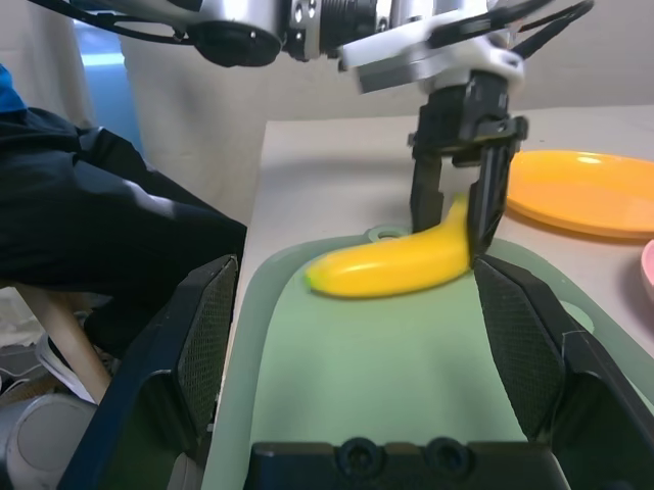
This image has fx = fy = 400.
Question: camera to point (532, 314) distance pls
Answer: 9.1 centimeters

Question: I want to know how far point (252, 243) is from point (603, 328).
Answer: 24.5 centimeters

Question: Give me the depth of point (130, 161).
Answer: 64.3 centimeters

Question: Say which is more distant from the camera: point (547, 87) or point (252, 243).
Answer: point (547, 87)

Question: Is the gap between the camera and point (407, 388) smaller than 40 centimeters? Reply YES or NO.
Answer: YES

